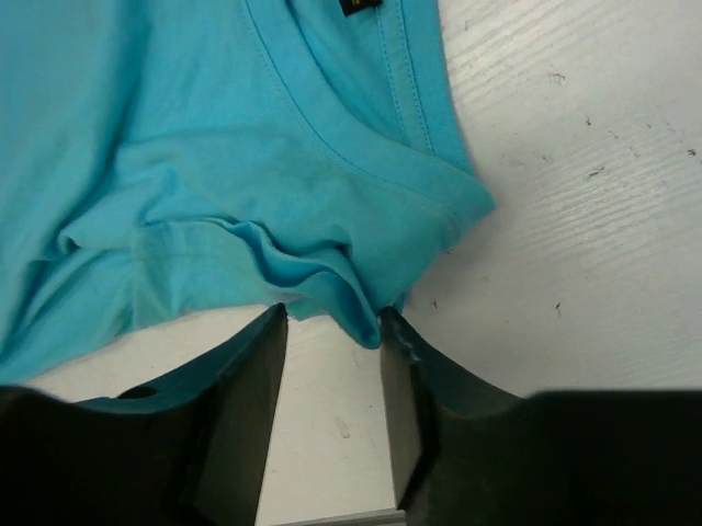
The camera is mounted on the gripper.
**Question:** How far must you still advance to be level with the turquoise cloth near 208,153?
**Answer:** I'd say 0.087 m.

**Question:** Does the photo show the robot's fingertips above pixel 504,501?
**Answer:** Yes.

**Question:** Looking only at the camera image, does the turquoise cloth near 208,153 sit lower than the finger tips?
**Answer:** No.

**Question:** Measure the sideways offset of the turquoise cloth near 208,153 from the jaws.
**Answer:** Maybe 0.061 m left.

